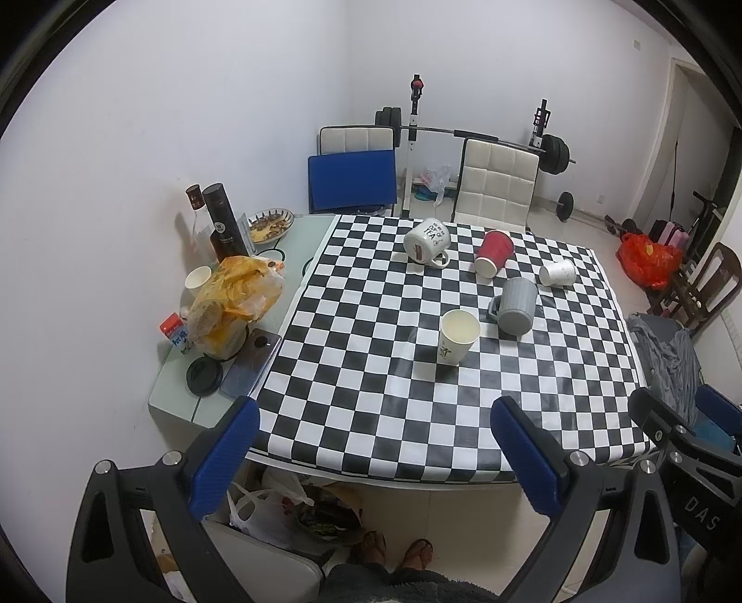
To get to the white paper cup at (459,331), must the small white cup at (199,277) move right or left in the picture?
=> right
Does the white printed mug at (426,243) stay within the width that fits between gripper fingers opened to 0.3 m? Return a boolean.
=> true
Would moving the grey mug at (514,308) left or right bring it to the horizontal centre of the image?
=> left
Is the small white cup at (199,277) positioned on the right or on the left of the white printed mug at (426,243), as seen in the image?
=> left
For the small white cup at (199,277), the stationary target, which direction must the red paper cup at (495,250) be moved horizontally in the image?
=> left
